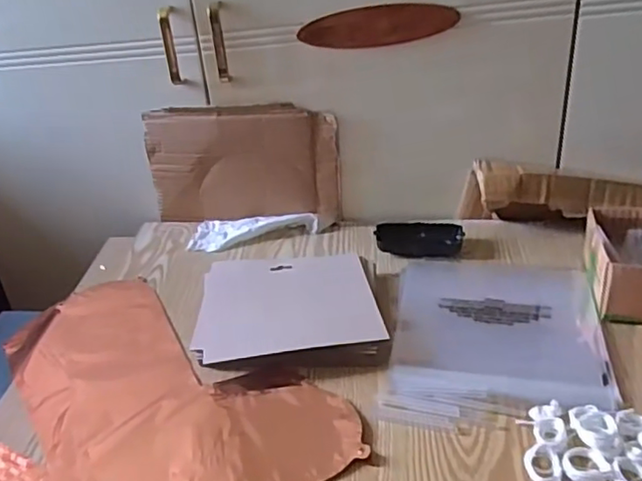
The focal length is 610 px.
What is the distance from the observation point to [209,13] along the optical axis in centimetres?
76.4

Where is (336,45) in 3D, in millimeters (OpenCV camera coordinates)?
(18, -253, 791)

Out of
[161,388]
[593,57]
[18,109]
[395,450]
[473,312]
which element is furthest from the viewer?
[18,109]

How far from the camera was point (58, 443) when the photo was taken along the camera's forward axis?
22.74 inches

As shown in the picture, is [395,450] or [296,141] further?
[296,141]

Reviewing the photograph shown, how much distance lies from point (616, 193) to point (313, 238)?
395 mm

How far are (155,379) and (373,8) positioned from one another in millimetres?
523

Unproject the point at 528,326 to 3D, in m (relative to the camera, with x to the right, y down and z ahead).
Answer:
(0.219, 0.092, 0.686)

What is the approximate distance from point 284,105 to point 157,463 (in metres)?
0.490

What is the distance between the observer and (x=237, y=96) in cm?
83.9

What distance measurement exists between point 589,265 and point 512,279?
0.284 ft

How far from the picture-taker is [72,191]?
4.163 ft

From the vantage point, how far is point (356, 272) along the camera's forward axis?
0.733 m

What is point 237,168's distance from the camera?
2.921ft

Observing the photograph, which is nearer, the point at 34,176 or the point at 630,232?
the point at 630,232

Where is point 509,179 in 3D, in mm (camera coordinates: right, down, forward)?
(240, -80, 818)

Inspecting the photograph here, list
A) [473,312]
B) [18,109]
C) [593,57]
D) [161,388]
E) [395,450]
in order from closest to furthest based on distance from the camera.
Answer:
[395,450] < [161,388] < [473,312] < [593,57] < [18,109]

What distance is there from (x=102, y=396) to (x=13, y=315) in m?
0.300

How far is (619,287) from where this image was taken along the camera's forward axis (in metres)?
0.667

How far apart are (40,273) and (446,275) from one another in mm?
844

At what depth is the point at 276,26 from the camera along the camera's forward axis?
0.795 m

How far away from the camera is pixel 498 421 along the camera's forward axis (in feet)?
1.904

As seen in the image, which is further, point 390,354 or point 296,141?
point 296,141
